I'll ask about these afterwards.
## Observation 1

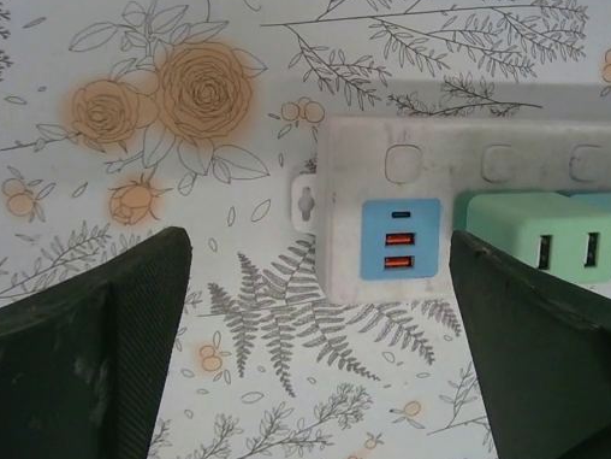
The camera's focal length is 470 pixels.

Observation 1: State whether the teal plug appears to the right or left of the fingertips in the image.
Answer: right
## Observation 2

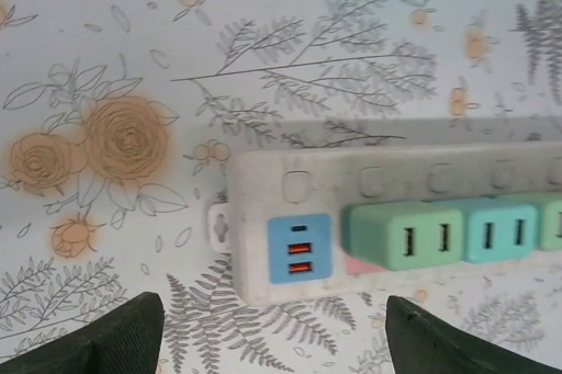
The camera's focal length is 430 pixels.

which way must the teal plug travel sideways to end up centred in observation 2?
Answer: left
